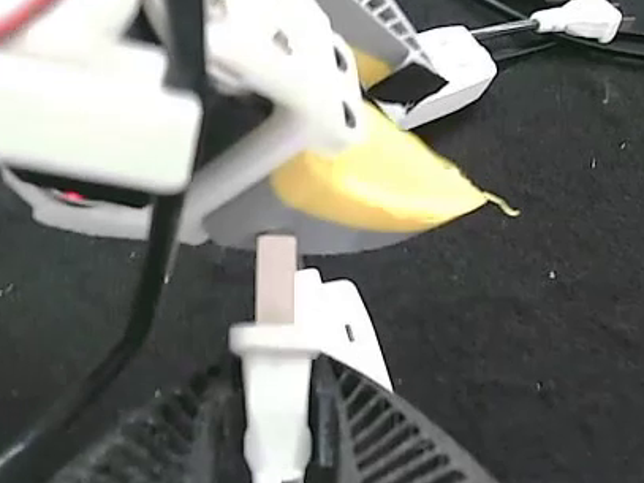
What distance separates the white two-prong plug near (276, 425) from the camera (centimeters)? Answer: 11.6 cm from the camera.
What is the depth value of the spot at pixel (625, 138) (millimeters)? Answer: It's roughly 301 mm from the lens.
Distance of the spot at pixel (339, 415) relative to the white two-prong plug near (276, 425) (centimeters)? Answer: Roughly 1.5 cm in a straight line.
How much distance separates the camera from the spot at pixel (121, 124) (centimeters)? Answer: That's 7.2 cm.
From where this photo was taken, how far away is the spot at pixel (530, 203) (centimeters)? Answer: 27.5 cm, roughly.
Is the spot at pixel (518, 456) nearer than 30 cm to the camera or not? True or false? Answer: True
